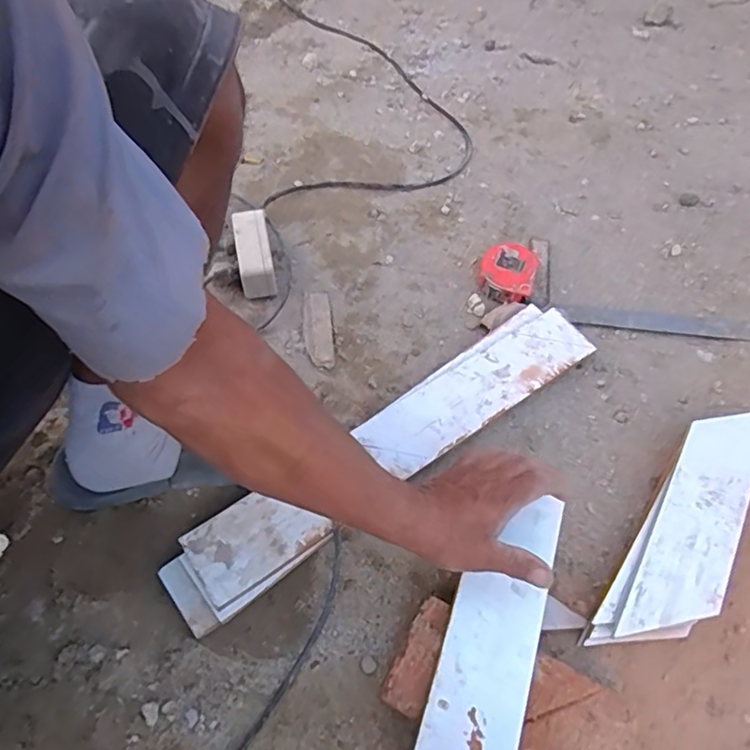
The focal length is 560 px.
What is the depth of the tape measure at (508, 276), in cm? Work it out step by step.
Endpoints: (477, 270), (538, 270)
Physical size ≈ 7.9 cm
Size in the image = 538 - 477 = 61 px
Distance = focal length * physical size / size in the image = 560 * 7.9 / 61 = 72.5 cm
